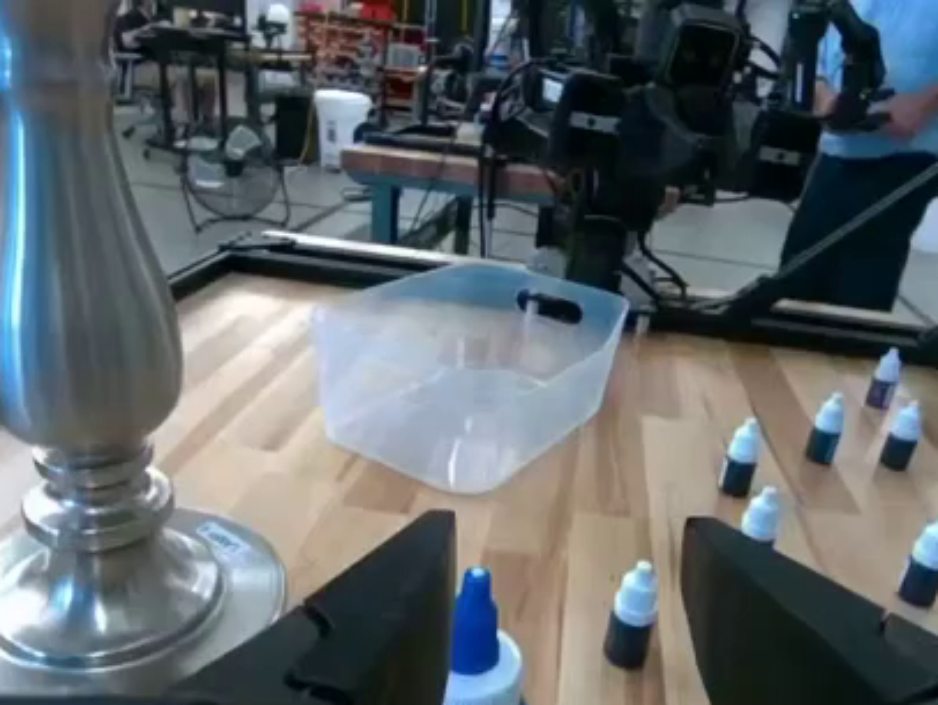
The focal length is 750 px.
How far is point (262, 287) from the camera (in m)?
0.74
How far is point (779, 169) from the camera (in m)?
0.54
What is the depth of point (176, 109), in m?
4.88
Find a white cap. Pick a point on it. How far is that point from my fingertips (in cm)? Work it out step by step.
Where the fingertips would meet: pixel (585, 554), depth ~ 11.0 cm
White cap: pixel (636, 602), depth ~ 31.2 cm
Ahead = object depth - fingertip depth = 31.2 - 11.0 = 20.2 cm
Right of the fingertips ~ 4.0 cm
Down from the fingertips ~ 5.5 cm
Total distance = sqrt(ahead**2 + right**2 + down**2) = sqrt(20.2**2 + 4.0**2 + 5.5**2) = 21.3 cm
